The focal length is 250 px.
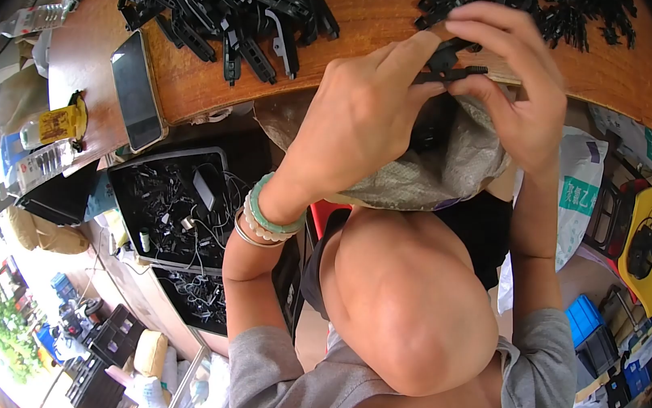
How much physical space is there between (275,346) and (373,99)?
226 millimetres

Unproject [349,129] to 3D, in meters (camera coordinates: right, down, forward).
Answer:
(0.012, -0.038, 0.123)

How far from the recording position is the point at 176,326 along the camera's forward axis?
1765 mm

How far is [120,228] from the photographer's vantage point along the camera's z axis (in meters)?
0.89

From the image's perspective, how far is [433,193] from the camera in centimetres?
28.5

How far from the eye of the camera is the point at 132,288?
1.56 m

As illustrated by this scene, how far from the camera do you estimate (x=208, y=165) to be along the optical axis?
63.5cm

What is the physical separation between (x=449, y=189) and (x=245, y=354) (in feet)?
1.08

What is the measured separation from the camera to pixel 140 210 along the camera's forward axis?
0.76 metres

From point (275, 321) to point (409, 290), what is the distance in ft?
0.54

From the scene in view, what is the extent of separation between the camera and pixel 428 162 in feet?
1.25

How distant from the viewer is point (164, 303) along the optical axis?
5.272ft

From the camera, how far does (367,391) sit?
0.455 feet

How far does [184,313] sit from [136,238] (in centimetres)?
44.9

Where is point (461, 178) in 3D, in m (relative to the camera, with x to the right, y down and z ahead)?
(0.183, -0.036, 0.298)

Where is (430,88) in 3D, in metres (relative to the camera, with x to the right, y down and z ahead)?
(0.065, -0.073, 0.134)

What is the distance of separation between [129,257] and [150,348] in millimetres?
1552
